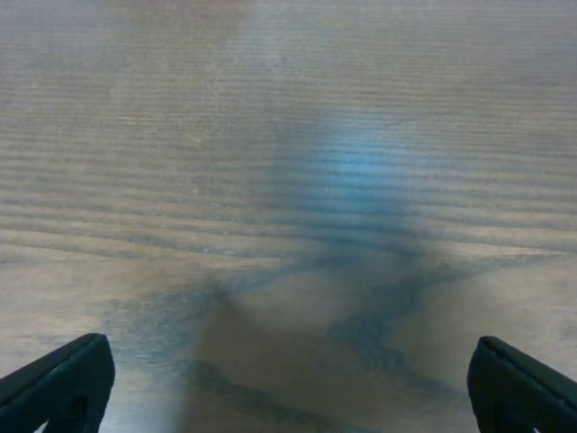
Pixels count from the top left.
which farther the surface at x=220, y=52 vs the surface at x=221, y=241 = The surface at x=220, y=52
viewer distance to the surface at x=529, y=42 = 243mm
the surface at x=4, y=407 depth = 62mm
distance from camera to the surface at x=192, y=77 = 225mm
